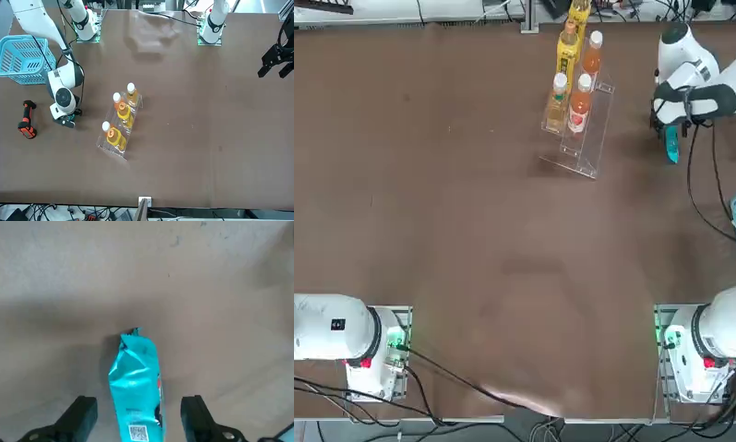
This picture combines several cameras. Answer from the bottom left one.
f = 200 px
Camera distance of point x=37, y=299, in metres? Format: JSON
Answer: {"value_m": 0.152}
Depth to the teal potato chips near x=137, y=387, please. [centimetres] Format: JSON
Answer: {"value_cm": 14.5}
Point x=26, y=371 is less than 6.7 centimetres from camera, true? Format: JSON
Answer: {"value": false}
